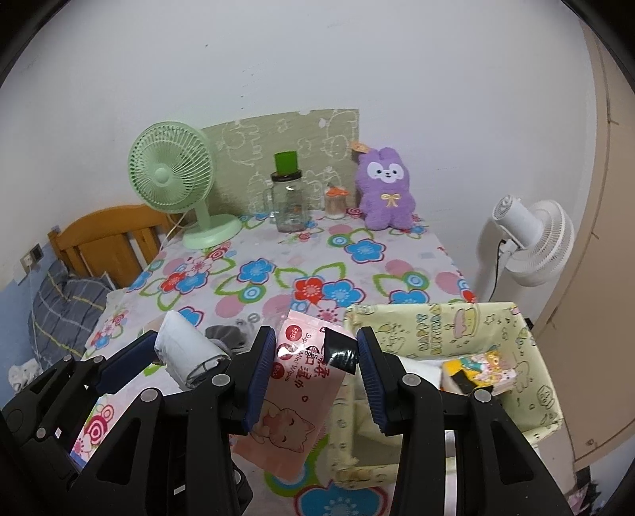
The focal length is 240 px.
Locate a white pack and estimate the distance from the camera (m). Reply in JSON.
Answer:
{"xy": [420, 366], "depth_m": 0.213}

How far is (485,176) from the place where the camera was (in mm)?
585

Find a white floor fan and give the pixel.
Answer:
(532,241)

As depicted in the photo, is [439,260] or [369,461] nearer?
[369,461]

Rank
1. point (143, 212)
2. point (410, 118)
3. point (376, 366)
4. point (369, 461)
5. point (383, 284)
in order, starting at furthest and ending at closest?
1. point (143, 212)
2. point (410, 118)
3. point (383, 284)
4. point (369, 461)
5. point (376, 366)

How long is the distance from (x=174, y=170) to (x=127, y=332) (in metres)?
0.323

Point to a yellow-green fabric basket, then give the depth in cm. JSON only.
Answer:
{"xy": [437, 330], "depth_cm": 22.7}

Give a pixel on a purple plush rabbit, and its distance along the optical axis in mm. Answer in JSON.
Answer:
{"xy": [387, 190], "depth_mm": 521}

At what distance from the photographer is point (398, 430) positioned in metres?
0.063

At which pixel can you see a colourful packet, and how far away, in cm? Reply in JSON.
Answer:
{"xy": [492, 365], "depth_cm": 18.9}

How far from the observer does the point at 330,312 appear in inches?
14.02

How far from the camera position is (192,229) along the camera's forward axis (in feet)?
2.005

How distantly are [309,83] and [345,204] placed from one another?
340mm

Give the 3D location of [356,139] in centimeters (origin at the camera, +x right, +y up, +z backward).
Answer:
(10.8, 34.8, -56.6)

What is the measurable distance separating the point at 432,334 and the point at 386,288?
0.165 m

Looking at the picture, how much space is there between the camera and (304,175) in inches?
24.86

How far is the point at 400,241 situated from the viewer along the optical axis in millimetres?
505

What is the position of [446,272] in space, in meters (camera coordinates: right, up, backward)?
(0.244, 0.001, -0.411)

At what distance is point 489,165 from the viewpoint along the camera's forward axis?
0.561 metres

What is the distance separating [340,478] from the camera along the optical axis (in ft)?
0.356

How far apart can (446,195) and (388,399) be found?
0.731 metres

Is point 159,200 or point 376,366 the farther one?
point 159,200
